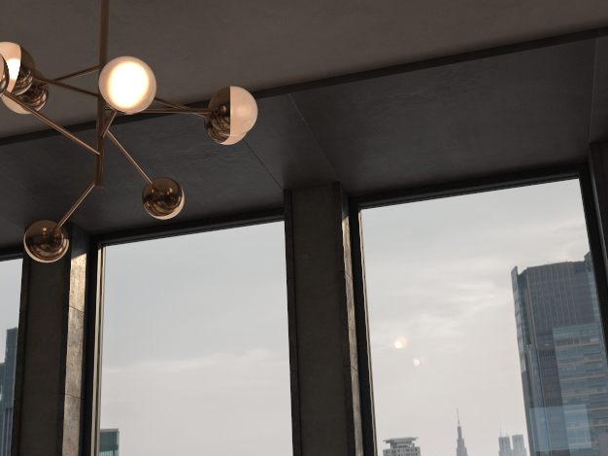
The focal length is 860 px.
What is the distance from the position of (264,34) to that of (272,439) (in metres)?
2.60

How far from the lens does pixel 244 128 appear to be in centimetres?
330

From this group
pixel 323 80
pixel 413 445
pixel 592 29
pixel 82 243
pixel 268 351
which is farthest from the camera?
pixel 82 243

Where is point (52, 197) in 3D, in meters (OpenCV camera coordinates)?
(-1.63, -0.19, 5.58)

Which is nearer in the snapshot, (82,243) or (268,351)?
(268,351)

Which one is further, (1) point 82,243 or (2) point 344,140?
(1) point 82,243

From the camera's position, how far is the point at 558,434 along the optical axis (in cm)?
492

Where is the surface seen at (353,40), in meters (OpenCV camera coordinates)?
(0.23, -0.89, 4.13)

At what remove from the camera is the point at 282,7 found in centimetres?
387

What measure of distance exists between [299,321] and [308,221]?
661 millimetres

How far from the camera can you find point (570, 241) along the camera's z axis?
529cm

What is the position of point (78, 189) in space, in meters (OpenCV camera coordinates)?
(-1.43, -0.24, 5.47)

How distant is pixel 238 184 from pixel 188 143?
2.10 feet

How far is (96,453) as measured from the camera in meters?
5.66

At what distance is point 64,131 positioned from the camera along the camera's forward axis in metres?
3.02

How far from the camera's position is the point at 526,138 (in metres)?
5.07

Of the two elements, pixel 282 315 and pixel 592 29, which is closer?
pixel 592 29

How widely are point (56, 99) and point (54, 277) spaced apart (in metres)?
1.76

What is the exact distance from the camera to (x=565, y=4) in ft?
12.9

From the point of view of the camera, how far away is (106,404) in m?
5.76

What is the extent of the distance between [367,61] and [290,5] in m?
0.61

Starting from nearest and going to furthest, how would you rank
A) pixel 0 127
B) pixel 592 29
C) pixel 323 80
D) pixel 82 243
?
pixel 592 29, pixel 323 80, pixel 0 127, pixel 82 243

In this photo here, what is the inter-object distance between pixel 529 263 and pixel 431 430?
1.20 meters
